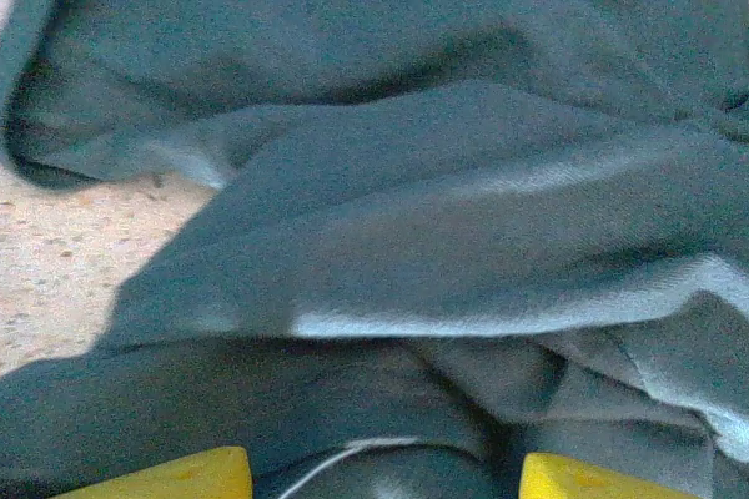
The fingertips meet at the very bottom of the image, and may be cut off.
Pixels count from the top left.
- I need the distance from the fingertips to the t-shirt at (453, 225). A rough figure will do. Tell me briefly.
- Something like 5 cm.
